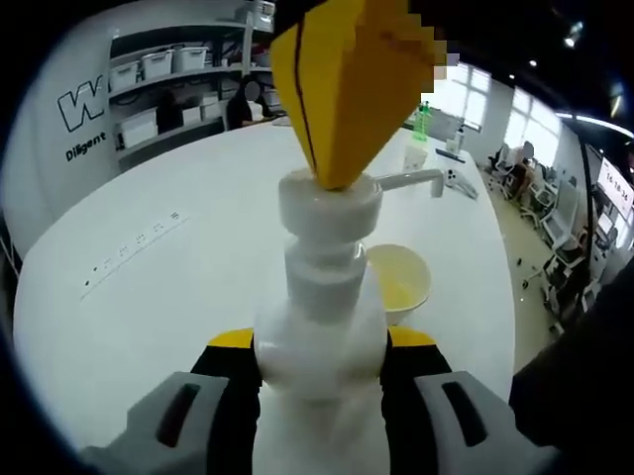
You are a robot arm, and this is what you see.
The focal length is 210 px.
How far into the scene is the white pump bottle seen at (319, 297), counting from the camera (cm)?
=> 7.1 cm
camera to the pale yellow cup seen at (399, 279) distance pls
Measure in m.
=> 0.192 m
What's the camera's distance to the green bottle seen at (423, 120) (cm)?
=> 103.6 cm
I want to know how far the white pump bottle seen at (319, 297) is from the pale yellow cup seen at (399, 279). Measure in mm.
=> 144 mm
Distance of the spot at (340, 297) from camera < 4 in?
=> yes
